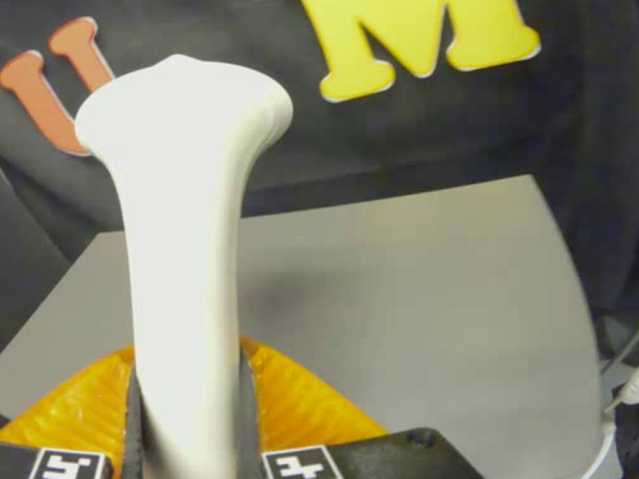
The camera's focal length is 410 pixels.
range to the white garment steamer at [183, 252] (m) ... 0.128
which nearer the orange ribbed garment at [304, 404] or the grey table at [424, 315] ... orange ribbed garment
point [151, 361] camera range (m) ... 0.112
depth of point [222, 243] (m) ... 0.137
